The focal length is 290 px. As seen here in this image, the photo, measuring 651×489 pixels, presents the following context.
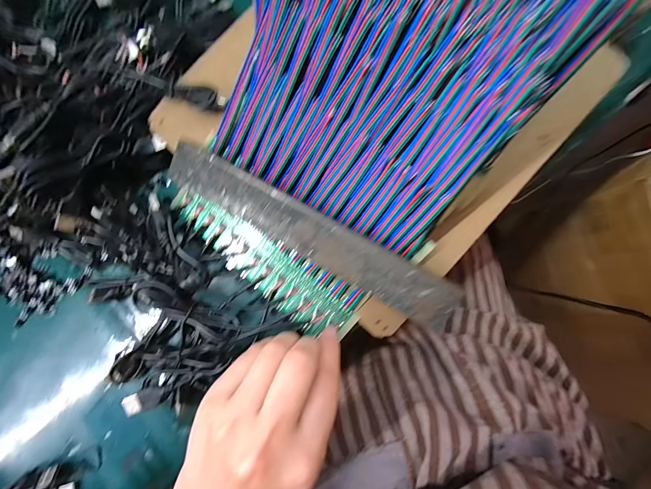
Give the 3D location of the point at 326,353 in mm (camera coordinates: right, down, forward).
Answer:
(1, 65, 174)

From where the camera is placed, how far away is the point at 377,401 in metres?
0.280

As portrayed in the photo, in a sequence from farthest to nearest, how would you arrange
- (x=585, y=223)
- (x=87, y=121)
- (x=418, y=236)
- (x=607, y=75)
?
(x=585, y=223)
(x=87, y=121)
(x=607, y=75)
(x=418, y=236)

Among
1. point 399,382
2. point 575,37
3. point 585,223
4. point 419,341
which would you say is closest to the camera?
point 575,37

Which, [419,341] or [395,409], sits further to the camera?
[419,341]

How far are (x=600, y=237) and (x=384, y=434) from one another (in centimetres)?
51.3

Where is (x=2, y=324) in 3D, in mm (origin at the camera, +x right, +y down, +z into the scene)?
(-285, 71, 258)

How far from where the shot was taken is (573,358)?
694mm

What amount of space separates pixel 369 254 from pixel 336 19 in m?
0.132

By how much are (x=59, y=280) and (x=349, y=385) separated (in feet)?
0.954

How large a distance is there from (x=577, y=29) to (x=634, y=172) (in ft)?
1.644

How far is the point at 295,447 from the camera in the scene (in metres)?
0.134

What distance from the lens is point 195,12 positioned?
10.37 inches

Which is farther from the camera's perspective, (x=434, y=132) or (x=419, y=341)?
(x=419, y=341)

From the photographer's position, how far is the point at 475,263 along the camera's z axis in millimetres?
386

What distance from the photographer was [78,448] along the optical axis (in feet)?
0.791

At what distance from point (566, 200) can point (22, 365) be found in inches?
34.72

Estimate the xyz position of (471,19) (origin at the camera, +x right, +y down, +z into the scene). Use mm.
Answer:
(71, -109, 142)

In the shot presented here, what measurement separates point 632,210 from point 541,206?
24.0 cm

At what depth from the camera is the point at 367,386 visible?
11.68 inches

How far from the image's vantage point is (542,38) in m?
0.132

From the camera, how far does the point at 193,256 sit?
0.218 metres

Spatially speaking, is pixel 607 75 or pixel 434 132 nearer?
pixel 434 132
